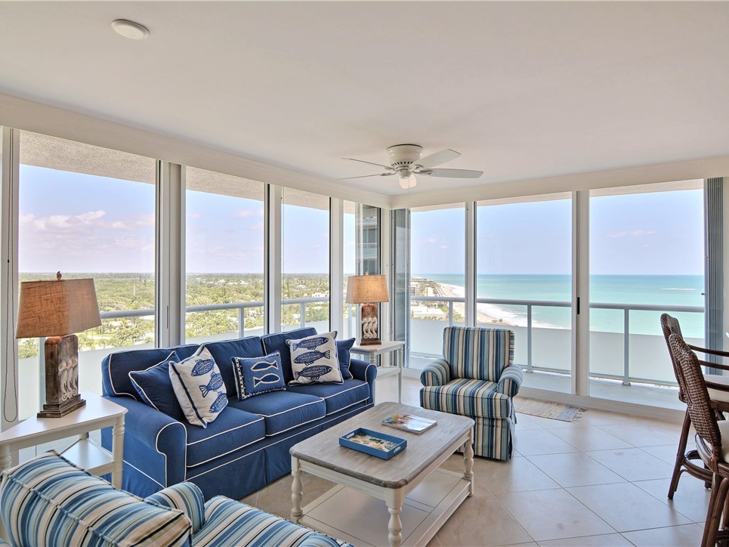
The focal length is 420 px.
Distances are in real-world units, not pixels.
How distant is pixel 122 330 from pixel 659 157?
4.86 metres

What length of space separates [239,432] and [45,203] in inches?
79.1

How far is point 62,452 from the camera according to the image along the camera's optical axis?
2.52 meters

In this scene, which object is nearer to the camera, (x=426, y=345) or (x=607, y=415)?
(x=607, y=415)

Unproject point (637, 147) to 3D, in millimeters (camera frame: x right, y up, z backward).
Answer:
(2280, 1052, -3582)

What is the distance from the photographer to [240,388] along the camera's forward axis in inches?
126

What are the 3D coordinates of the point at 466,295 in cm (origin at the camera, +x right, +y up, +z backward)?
(132, -28, -551)

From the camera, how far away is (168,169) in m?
3.48

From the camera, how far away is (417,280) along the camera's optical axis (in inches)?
237

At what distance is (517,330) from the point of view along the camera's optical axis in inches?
215

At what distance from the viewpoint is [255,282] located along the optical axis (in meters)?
4.24

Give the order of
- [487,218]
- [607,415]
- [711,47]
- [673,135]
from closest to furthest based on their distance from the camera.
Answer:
[711,47], [673,135], [607,415], [487,218]

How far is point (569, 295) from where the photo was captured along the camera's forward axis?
4.96 meters

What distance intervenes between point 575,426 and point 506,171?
102 inches

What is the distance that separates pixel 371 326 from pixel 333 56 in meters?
3.04

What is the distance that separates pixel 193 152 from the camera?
353 cm

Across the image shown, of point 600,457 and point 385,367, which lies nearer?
point 600,457

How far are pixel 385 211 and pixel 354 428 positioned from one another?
3843 millimetres

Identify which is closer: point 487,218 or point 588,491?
point 588,491

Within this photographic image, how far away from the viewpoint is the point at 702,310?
13.8 feet

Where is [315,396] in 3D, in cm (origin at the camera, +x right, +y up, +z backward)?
(-39, -97, -334)

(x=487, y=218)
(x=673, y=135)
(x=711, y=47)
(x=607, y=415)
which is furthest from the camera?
(x=487, y=218)

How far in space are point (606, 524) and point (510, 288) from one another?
327cm
